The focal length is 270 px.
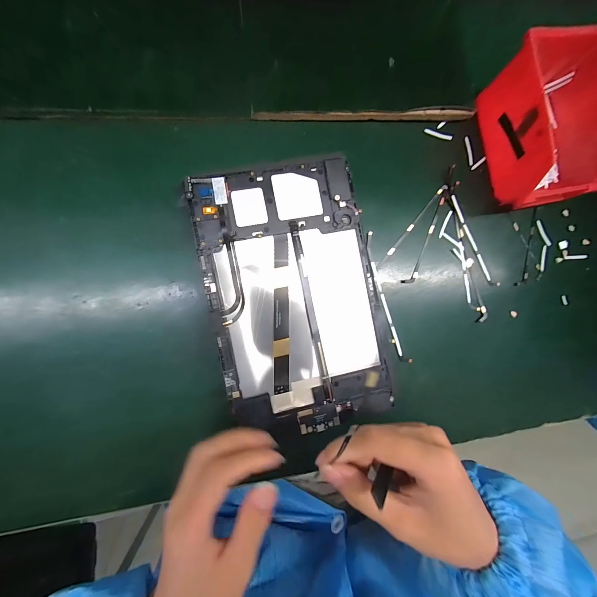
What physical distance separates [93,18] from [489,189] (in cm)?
42.9

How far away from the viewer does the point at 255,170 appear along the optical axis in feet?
0.790

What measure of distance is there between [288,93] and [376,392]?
306 mm

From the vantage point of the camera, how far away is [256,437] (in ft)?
0.644

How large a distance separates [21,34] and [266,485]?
1.429 ft

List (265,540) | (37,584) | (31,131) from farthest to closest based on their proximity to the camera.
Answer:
(37,584) > (265,540) > (31,131)

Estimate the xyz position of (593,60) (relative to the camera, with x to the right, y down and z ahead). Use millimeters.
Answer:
(300, -242, 275)

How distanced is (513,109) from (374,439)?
33.5 cm

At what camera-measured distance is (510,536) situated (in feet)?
0.554

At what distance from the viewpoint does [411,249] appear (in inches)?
11.52

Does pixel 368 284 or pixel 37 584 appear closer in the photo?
pixel 368 284

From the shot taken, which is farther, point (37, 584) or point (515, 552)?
point (37, 584)

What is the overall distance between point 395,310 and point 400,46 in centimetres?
27.5

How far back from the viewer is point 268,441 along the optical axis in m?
0.198

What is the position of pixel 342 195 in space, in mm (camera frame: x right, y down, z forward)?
(41, -95, 252)

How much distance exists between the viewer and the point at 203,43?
0.871ft

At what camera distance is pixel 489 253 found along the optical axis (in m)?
0.303

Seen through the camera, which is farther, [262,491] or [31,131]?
[31,131]

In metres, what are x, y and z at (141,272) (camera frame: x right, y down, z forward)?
(-0.156, -0.026, 0.268)

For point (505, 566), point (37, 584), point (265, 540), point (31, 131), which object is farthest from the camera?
point (37, 584)

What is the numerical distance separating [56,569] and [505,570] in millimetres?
568

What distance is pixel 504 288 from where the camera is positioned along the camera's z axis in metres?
0.309

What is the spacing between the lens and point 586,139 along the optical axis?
0.948ft
